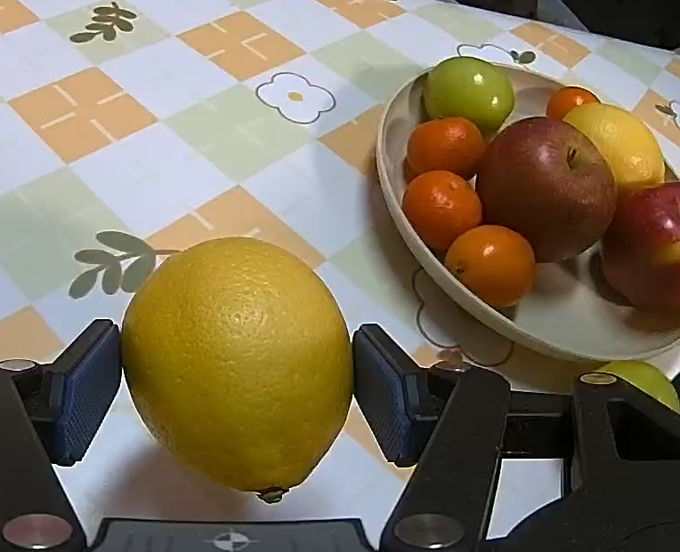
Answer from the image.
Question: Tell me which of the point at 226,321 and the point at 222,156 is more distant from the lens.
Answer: the point at 222,156

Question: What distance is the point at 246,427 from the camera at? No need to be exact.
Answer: approximately 0.13 metres

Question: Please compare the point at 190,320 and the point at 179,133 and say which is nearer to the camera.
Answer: the point at 190,320

